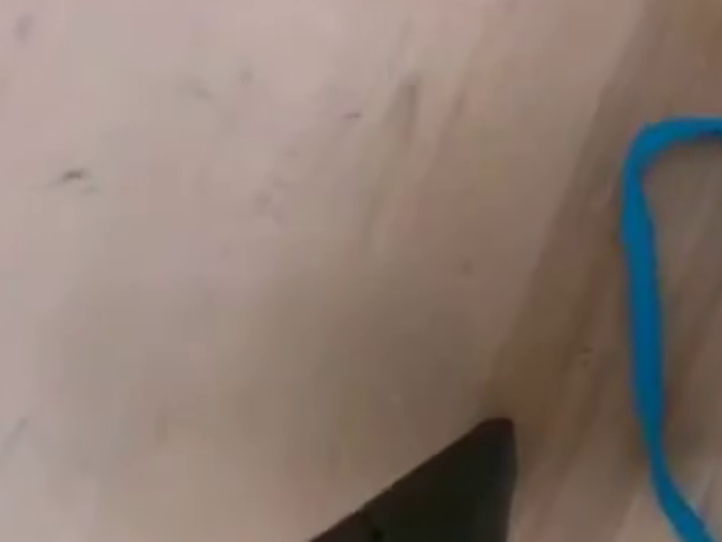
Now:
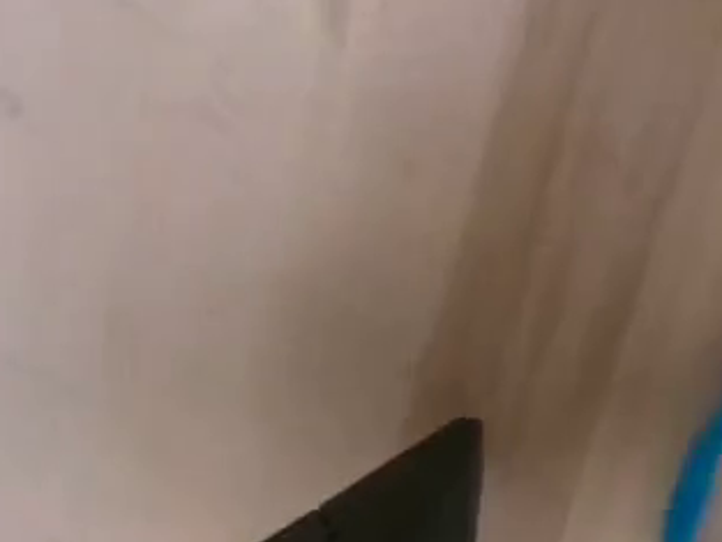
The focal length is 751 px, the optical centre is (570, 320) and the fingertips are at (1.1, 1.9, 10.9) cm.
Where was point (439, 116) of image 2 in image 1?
[501, 215]
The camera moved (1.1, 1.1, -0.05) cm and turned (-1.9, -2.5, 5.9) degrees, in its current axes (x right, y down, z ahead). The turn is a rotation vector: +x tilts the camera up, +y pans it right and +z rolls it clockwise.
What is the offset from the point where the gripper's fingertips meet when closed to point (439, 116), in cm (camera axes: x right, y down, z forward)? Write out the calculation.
Same point in image 1: (501, 215)
Lens distortion: small
Corrected for the turn = (501, 215) rotated by (1.9, 2.5, -5.9) degrees = (522, 196)
Parallax in x = 522 - 439 = 83 px
Pixels from centre = 522 - 570 = -48 px
Depth = (focal length · move right - pixels from centre · move ahead) / parallax = (751 · 1.1 - (-48) · (-0.05)) / 83 = (826.1 - 2.4) / 83 = 823.7 / 83 = 9.9 cm
Right of the camera = (x - centre x) · depth / focal length = (439 - 570) · 9.9 / 751 = -1.7 cm
Down from the camera = (y - centre y) · depth / focal length = (116 - 320) · 9.9 / 751 = -2.7 cm
Offset = (right, down, depth) - fingertips = (-1.7, -2.7, 9.9) - (1.1, 1.9, 10.9) = (-2.8, -4.6, -1.0) cm
Between the fingers? no
